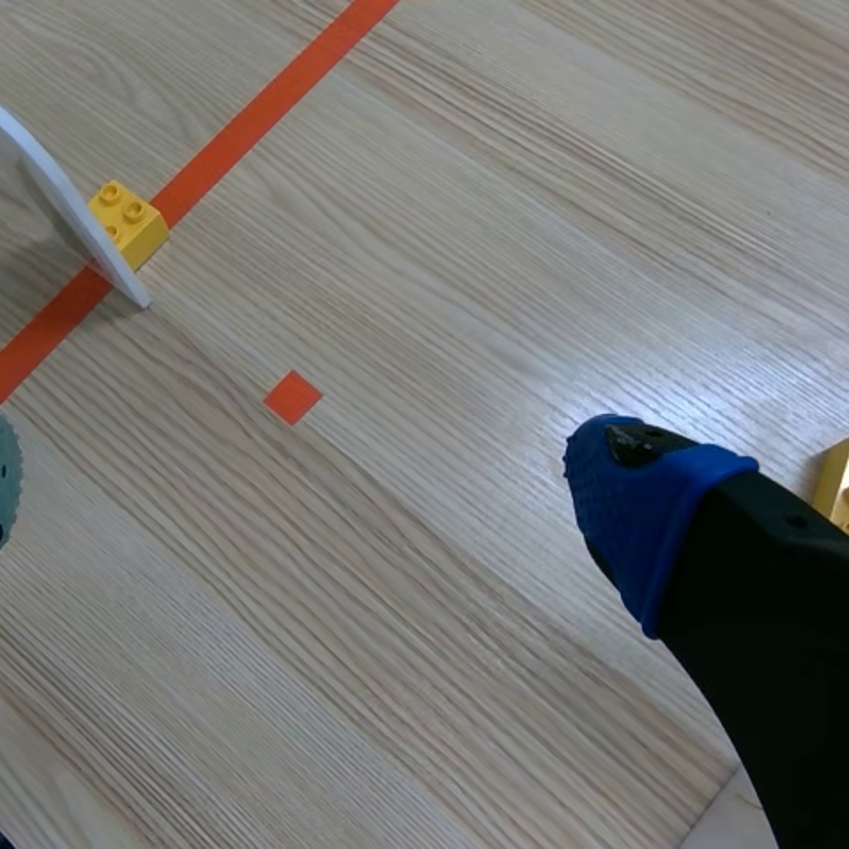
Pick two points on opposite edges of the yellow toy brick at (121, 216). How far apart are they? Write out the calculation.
Physical span ≈ 3.5 cm
Edge pixels: (98, 193), (155, 249)
Apparent span = √((155 - 98)² + (249 - 193)²) = 80 px
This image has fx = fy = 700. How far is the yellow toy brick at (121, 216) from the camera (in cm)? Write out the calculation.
Distance = focal length × physical span / apparent span = 700 × 3.5 / 80 = 30.6 cm
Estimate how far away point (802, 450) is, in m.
0.29
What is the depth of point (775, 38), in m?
0.35
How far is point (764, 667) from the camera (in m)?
0.08
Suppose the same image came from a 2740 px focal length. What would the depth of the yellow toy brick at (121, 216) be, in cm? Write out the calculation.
Distance = focal length × physical span / apparent span = 2740 × 3.5 / 80 = 119.9 cm
